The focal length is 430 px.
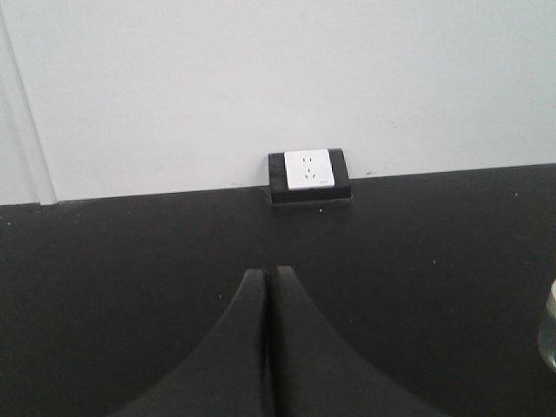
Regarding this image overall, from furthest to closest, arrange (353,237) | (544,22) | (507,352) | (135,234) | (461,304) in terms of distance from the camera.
(544,22), (135,234), (353,237), (461,304), (507,352)

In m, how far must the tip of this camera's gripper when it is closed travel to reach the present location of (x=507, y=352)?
0.42

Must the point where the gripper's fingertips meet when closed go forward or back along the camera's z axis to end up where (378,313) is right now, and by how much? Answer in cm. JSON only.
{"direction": "forward", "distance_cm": 38.0}

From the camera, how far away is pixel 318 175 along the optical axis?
0.78 metres

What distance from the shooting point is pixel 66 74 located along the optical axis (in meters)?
0.75

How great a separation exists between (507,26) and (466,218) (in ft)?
1.16

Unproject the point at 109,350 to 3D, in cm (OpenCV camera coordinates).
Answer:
(-17.4, 17.8, 47.3)

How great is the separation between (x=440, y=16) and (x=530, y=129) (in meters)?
0.30

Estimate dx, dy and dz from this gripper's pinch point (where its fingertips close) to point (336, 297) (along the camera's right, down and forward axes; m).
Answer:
(0.086, 0.105, 0.412)

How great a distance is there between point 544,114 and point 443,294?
1.702 feet

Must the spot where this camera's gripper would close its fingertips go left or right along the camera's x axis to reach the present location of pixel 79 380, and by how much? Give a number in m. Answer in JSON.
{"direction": "left", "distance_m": 0.192}

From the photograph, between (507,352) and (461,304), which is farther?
(461,304)

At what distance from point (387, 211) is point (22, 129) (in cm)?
66.5

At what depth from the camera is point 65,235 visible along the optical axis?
71.7 cm

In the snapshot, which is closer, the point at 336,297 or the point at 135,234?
the point at 336,297

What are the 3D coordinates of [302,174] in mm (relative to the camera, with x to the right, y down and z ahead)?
(65, -27, 782)

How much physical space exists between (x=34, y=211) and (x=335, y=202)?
0.56m

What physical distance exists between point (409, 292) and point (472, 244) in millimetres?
156

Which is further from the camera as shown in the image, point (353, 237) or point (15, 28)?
point (15, 28)

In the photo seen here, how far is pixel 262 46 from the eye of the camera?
747 millimetres

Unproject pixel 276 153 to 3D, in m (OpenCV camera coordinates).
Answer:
(0.018, -0.069, 0.823)

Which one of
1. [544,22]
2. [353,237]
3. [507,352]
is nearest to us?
[507,352]

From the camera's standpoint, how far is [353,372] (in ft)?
0.23

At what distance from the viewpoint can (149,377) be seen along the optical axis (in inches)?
17.20

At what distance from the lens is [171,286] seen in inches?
22.58

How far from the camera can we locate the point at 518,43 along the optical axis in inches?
30.14

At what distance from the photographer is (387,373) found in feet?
1.38
